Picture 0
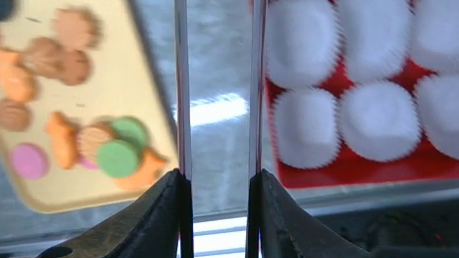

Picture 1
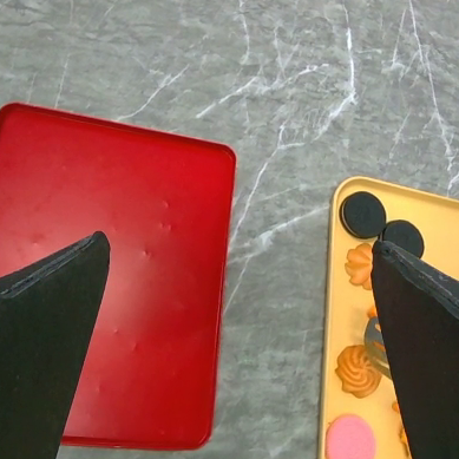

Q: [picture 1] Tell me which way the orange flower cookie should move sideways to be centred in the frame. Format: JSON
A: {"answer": "left"}
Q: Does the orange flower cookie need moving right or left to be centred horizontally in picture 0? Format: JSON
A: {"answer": "right"}
